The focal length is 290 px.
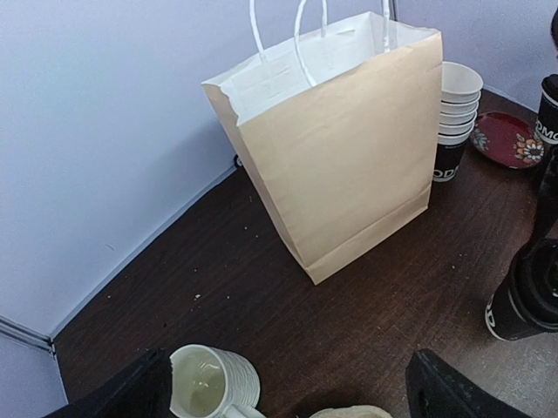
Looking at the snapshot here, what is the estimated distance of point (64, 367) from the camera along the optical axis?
1.372 feet

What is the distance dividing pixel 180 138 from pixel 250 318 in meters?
0.345

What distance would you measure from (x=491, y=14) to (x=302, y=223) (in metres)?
0.649

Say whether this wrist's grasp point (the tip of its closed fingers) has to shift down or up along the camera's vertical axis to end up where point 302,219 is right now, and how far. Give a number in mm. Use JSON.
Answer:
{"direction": "up", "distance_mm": 52}

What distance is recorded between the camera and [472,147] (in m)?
0.453

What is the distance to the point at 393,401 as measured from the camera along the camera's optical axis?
0.925 ft

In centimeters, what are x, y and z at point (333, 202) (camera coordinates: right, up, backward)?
(4.7, 1.5, -29.0)

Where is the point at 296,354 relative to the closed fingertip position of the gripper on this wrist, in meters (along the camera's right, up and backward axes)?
(0.012, -0.123, -0.256)

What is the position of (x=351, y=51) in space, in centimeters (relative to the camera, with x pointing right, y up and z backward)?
(7.3, 18.7, -28.8)

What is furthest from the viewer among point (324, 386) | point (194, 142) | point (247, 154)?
point (194, 142)

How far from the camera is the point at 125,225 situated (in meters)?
0.519

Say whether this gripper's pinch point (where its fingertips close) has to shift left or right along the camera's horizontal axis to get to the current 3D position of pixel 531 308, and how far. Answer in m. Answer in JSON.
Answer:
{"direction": "right", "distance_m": 0.197}

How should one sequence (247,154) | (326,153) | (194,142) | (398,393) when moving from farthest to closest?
(194,142)
(398,393)
(326,153)
(247,154)

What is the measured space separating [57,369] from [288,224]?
23.20 inches

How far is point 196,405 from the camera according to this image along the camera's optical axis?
0.302 meters

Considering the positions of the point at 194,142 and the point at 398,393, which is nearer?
the point at 398,393

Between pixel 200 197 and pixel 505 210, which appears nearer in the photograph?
pixel 505 210

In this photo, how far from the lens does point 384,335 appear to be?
0.332m

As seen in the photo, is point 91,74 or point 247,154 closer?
point 247,154

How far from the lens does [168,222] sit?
1.872 ft

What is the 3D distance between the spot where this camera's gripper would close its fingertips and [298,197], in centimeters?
18.3

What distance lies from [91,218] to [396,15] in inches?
34.56

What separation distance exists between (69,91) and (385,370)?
0.588 m

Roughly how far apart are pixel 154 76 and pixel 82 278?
1.391ft

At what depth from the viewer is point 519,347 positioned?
0.860 feet

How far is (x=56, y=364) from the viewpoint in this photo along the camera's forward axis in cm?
43.9

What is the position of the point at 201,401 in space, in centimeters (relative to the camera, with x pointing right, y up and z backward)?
(-11.0, -23.8, -32.0)
